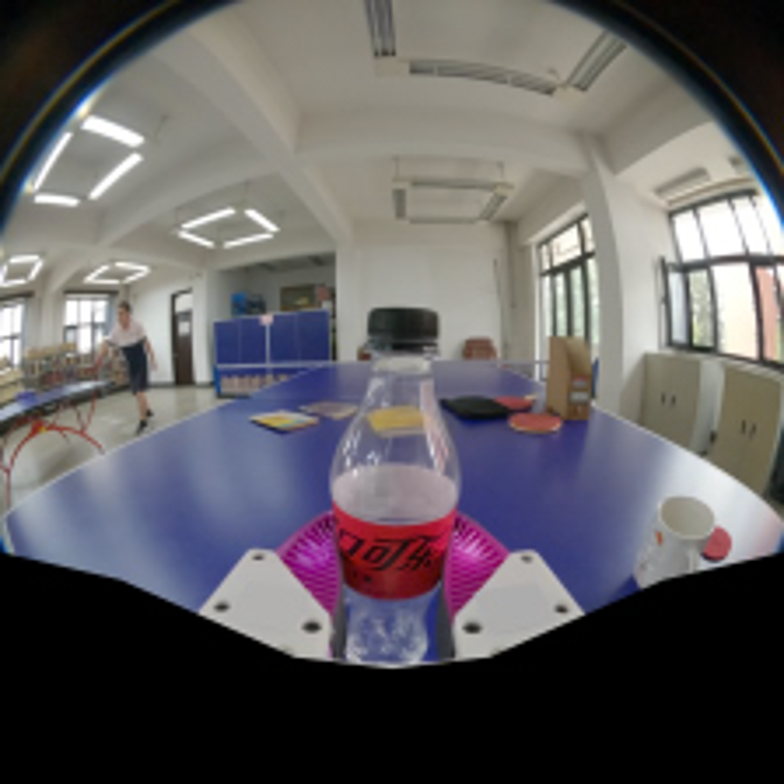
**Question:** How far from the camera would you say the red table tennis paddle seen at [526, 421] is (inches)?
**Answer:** Around 32.1 in

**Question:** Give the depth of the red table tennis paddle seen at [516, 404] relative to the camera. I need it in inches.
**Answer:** Around 40.9 in

